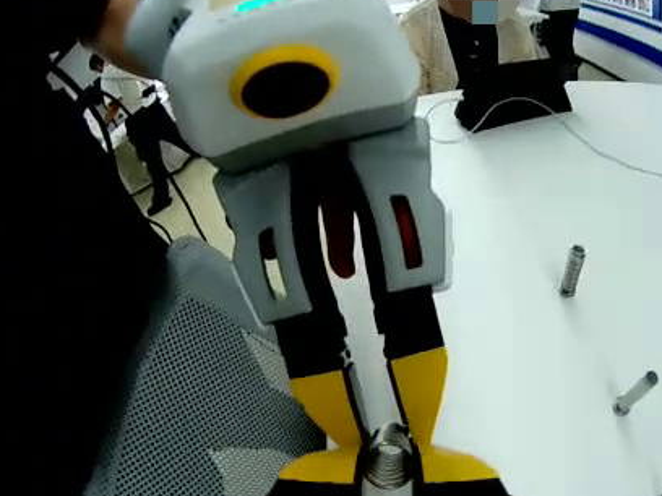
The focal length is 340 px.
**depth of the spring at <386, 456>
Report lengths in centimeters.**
approx. 10.1 centimeters

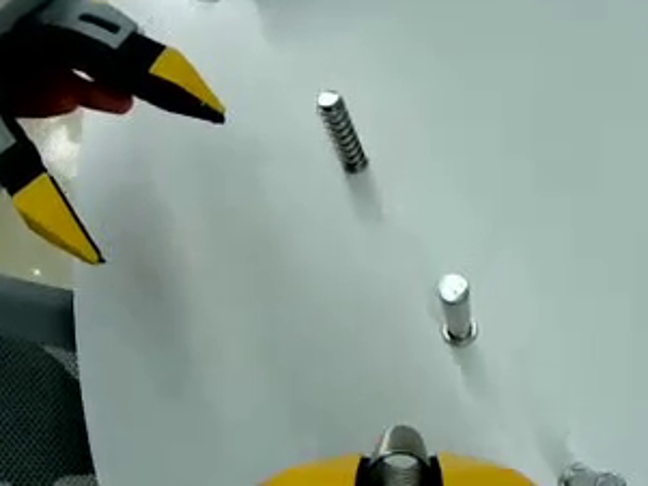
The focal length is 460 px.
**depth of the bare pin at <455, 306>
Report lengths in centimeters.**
approx. 16.5 centimeters

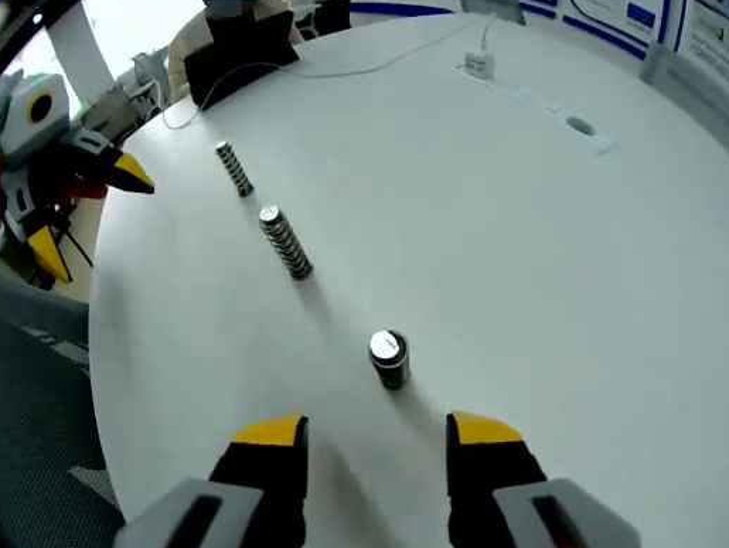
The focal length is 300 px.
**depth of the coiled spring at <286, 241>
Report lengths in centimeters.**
approx. 16.7 centimeters

